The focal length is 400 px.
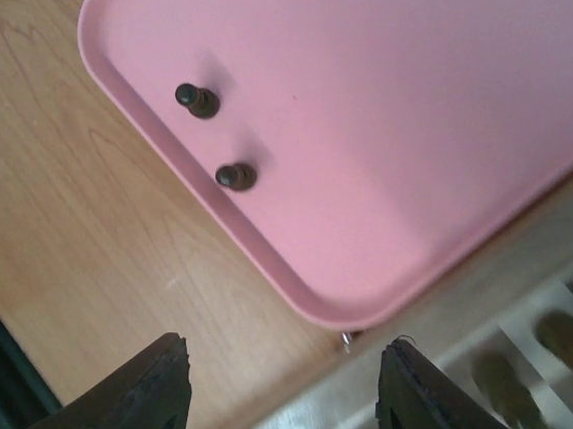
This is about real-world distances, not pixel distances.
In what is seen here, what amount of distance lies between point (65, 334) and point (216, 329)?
9.4 centimetres

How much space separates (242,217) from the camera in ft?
0.681

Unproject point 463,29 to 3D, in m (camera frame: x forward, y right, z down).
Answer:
(0.185, 0.081, -0.085)

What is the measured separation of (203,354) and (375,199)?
0.410 feet

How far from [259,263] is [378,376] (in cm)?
7.4

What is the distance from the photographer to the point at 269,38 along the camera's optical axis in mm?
201

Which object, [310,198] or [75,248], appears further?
[75,248]

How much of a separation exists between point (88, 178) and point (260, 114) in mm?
105

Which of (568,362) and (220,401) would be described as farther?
(220,401)

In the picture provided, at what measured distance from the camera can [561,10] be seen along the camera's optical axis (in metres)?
0.177

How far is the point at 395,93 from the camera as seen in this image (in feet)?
0.629

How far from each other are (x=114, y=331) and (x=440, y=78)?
218mm

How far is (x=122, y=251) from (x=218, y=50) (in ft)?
0.395

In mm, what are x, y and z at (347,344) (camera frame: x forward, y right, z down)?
(196, 30, 63)

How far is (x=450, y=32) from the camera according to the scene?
0.186 m

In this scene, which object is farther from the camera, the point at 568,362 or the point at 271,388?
the point at 271,388

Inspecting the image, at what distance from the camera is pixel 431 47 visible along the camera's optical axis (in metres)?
0.188

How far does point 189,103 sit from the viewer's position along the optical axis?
0.184 meters

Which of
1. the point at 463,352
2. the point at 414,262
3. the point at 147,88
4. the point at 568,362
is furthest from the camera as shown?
the point at 147,88

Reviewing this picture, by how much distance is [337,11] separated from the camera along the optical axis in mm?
194

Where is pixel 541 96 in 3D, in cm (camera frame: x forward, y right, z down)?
(18.0, 11.4, -5.3)

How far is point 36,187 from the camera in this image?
23.2cm

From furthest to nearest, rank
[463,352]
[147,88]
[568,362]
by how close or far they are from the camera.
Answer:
[147,88] > [463,352] > [568,362]
